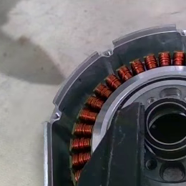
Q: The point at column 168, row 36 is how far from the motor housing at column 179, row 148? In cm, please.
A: 5.3 centimetres
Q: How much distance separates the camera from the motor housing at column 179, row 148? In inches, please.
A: 3.6 inches
